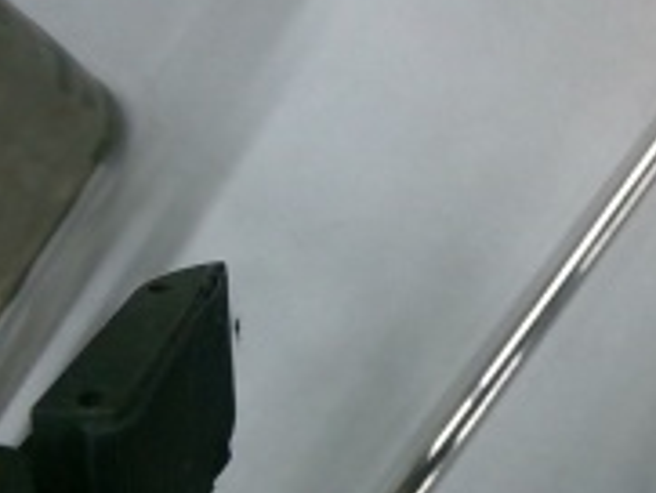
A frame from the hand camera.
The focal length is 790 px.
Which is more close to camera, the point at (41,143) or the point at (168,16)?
point at (41,143)
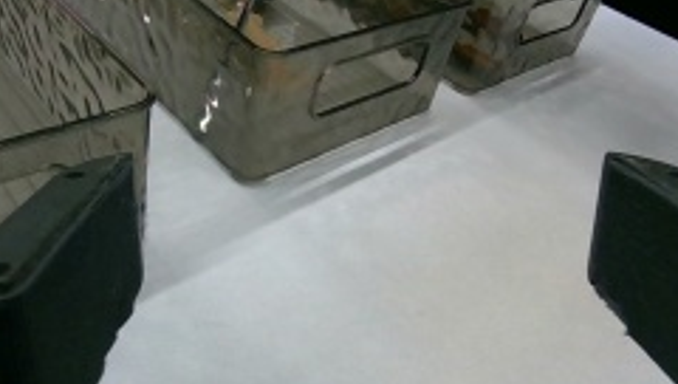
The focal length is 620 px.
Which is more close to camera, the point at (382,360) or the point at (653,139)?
point at (382,360)
